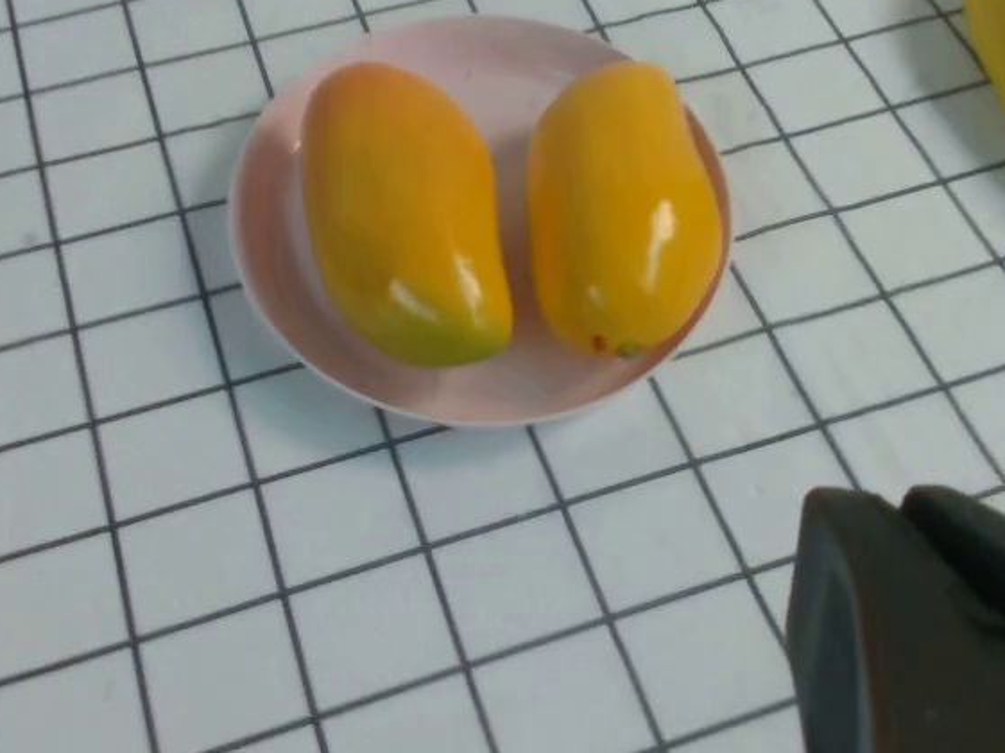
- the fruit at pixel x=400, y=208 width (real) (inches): 2.5
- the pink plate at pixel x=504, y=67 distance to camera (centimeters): 45.6
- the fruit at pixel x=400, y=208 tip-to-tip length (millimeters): 111
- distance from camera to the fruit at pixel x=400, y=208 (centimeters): 35.4
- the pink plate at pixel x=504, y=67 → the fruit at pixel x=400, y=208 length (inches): 5.1
